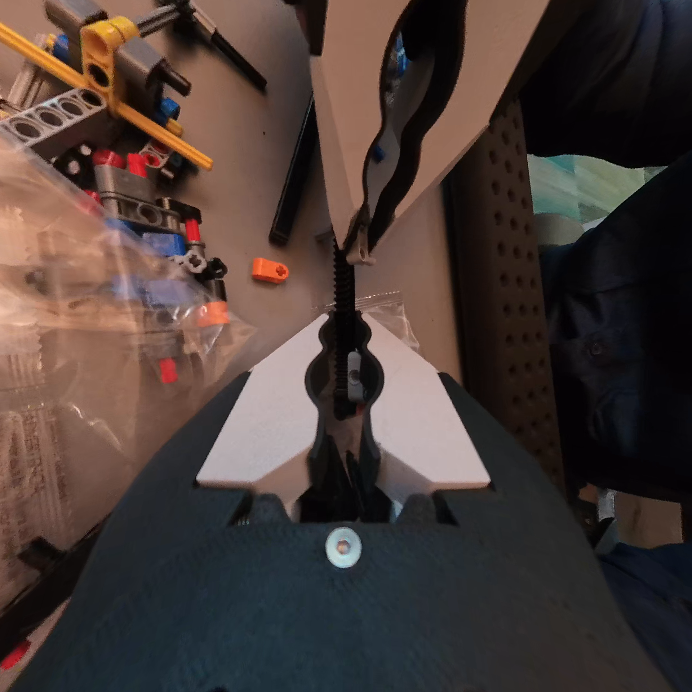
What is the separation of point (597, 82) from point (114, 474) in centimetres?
44.3

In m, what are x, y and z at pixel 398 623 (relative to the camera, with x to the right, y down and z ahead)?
(0.007, 0.039, 0.041)

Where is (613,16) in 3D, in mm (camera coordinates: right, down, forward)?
(209, -258, 227)

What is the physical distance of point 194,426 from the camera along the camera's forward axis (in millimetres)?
75

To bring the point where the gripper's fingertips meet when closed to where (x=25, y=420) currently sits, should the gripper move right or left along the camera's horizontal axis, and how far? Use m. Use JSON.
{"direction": "left", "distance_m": 0.099}

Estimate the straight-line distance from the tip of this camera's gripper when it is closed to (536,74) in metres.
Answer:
0.305

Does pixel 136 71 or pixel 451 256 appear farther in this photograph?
pixel 451 256

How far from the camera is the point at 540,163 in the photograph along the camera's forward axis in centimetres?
174.2

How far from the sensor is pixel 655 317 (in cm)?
27.6

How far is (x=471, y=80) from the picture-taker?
0.093 meters

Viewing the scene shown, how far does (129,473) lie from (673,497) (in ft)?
1.541

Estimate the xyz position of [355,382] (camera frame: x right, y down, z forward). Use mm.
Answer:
(4, 17, 133)

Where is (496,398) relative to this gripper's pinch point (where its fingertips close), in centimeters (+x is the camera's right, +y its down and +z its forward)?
(10.2, 5.1, 4.6)

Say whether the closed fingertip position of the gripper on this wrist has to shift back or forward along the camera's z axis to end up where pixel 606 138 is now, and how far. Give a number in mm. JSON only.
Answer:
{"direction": "forward", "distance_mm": 144}

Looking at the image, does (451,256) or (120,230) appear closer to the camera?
(120,230)

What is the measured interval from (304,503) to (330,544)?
8.6cm

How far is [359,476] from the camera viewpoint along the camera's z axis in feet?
0.458

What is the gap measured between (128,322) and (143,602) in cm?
7.5

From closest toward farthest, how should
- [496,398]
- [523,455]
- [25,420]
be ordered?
[523,455], [25,420], [496,398]

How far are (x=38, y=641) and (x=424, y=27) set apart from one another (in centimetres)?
22.8

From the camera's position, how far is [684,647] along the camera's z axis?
16.8 centimetres

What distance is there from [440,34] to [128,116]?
107 millimetres

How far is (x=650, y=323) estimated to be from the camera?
0.922 ft

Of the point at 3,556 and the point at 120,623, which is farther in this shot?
the point at 3,556

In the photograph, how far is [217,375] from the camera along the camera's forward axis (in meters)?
0.119

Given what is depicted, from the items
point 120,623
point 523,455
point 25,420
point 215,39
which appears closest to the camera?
point 120,623

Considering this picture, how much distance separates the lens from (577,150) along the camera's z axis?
324 mm
